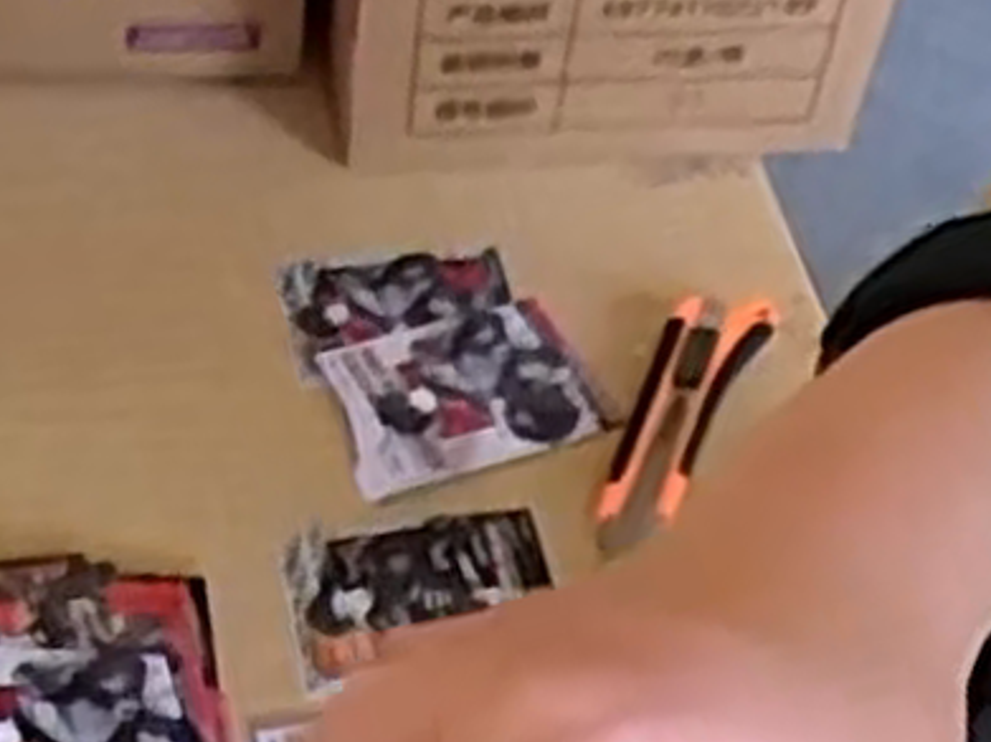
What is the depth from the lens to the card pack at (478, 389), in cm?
77.0
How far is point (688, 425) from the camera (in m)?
0.754
